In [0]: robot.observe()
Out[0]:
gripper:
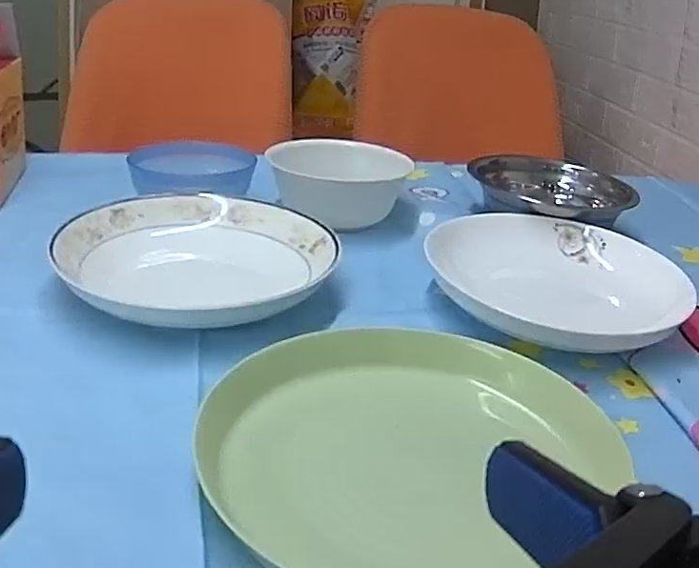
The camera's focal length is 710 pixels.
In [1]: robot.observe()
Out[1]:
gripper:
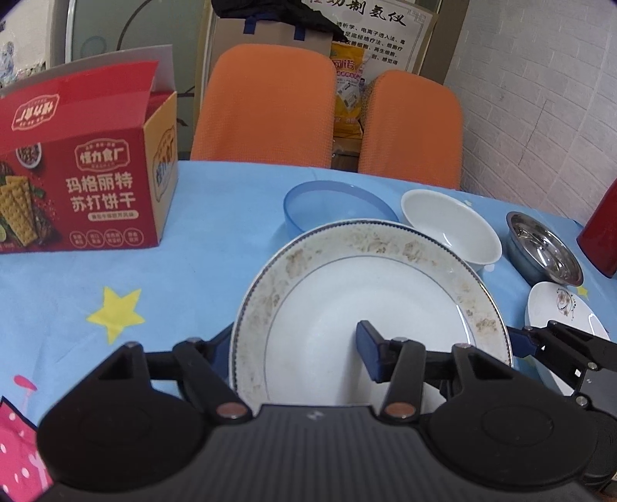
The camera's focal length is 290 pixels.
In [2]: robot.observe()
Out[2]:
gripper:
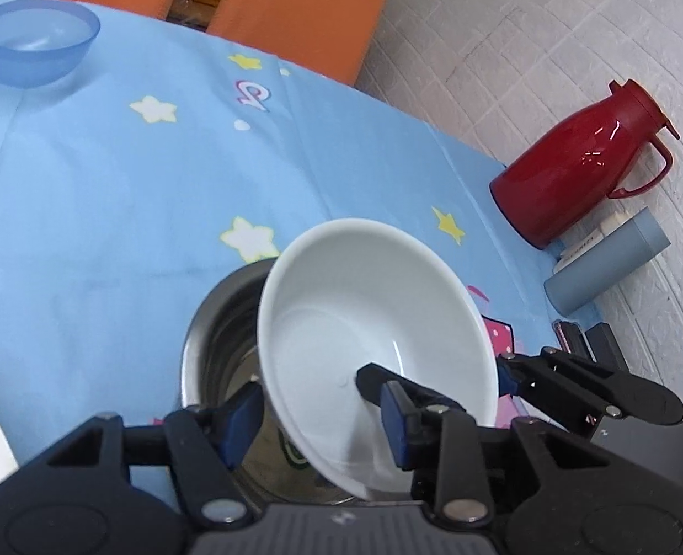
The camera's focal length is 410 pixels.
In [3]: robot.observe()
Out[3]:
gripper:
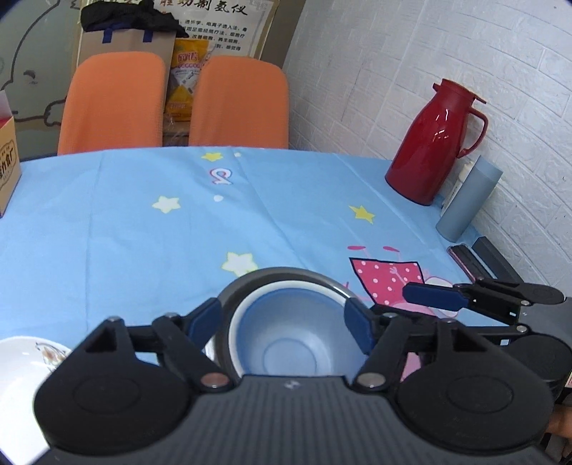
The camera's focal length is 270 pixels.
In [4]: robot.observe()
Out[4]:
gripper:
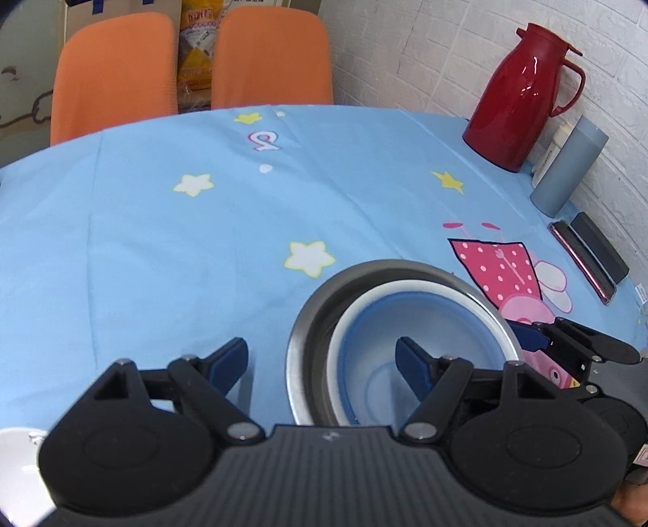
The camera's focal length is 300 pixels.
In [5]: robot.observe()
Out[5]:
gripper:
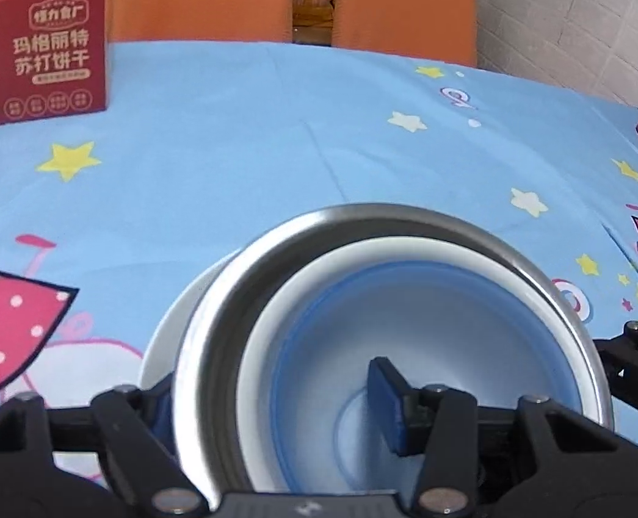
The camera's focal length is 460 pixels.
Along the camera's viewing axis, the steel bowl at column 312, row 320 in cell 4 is 14.3 cm out.
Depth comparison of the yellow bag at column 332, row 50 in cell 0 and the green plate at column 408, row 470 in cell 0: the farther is the yellow bag.
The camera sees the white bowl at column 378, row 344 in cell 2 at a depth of 18.7 cm.
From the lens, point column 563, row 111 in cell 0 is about 143.6 cm away.
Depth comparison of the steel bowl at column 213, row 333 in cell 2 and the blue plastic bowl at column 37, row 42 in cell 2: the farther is the blue plastic bowl.
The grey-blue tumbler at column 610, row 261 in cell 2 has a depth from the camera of 42.7 cm.
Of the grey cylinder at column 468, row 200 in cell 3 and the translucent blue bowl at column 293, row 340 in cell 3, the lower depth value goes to the translucent blue bowl.
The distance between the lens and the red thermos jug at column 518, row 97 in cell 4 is 38.2 cm.
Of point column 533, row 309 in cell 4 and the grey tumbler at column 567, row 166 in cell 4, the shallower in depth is point column 533, row 309 in cell 4.
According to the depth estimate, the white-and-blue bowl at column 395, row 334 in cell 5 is 15.1 cm from the camera.
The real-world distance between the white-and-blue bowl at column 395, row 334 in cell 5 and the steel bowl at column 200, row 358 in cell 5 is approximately 6.9 cm.
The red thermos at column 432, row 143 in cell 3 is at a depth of 48.7 cm.
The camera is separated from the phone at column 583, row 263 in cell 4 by 33.2 cm.
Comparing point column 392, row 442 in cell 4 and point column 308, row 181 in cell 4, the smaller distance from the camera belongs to point column 392, row 442 in cell 4.
